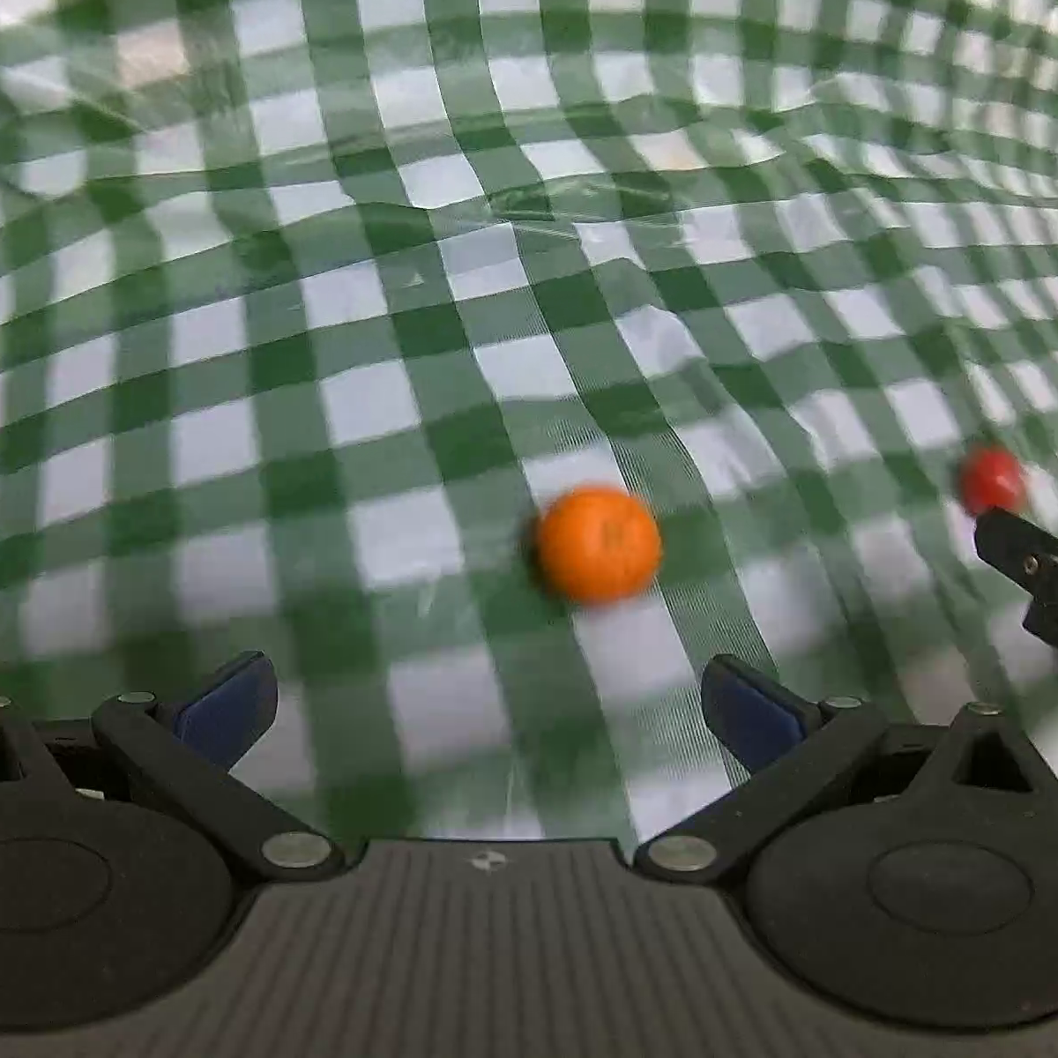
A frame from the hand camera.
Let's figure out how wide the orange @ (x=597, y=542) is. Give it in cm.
4 cm.
